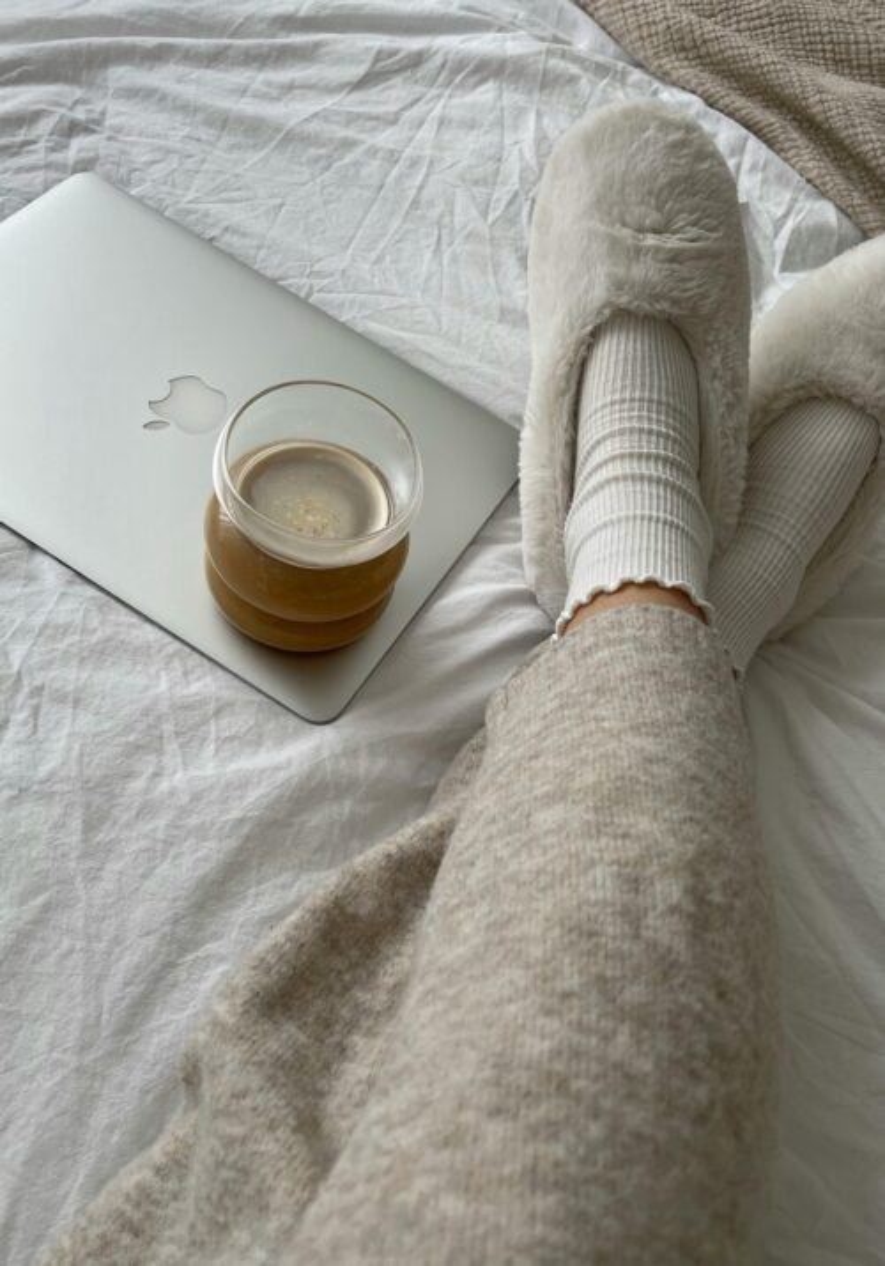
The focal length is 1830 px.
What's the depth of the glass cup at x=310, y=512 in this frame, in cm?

~77.3 cm

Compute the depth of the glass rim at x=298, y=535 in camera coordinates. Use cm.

~73.6 cm

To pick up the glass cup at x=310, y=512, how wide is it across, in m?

~0.084 m

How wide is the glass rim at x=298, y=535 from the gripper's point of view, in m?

~0.085 m

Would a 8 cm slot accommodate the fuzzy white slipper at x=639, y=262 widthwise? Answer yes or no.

No

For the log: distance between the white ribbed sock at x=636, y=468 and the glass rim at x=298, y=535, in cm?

~19.4 cm

